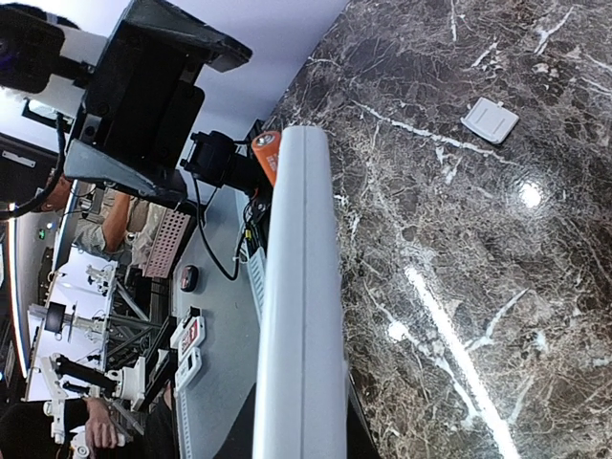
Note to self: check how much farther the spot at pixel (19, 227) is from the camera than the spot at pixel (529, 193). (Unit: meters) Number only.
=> 3.647
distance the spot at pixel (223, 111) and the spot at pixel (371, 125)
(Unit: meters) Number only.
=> 0.438
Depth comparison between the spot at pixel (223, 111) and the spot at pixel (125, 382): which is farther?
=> spot at pixel (125, 382)
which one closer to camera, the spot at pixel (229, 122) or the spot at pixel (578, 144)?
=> spot at pixel (578, 144)
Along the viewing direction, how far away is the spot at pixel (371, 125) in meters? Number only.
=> 0.387
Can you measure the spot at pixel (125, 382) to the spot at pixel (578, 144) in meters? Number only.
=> 1.126
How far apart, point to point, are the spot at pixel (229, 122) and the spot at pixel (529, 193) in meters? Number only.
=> 0.665
